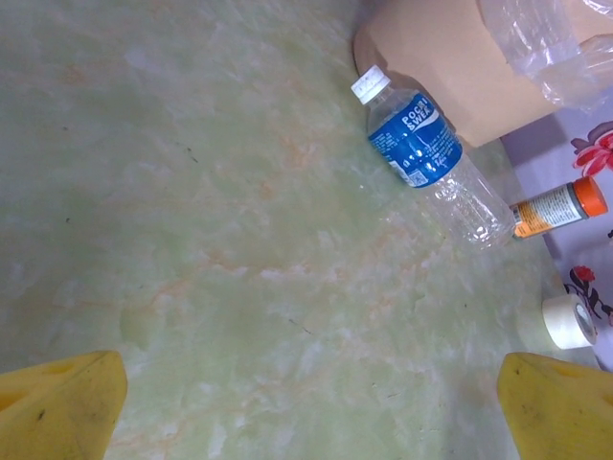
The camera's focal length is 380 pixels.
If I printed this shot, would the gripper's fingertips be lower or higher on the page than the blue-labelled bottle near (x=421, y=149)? The gripper's fingertips are lower in the shot.
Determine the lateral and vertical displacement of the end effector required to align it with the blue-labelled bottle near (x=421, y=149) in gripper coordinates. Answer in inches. Move 3.7 inches right and 1.0 inches down.
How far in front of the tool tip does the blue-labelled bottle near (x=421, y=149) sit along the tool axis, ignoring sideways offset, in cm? About 25.0 centimetres along the axis.
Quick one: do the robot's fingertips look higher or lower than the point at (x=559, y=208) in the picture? In the picture, the robot's fingertips appear lower than the point at (x=559, y=208).
